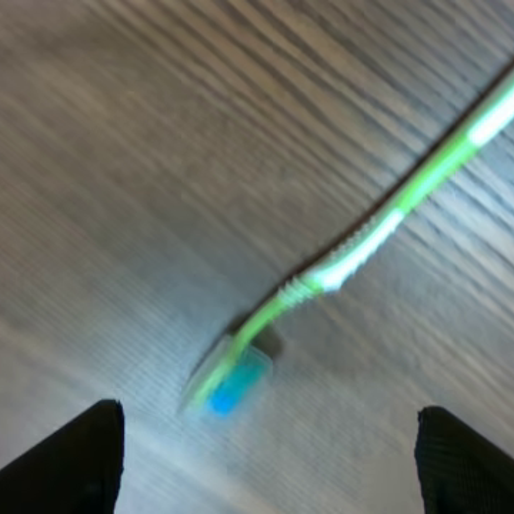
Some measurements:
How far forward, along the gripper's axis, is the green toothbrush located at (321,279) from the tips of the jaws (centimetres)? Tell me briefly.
The approach-axis offset between the TCP and the green toothbrush located at (321,279) is 7.6 centimetres.
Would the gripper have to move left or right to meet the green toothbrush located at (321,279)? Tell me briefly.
The green toothbrush located at (321,279) is positioned to the gripper's right.
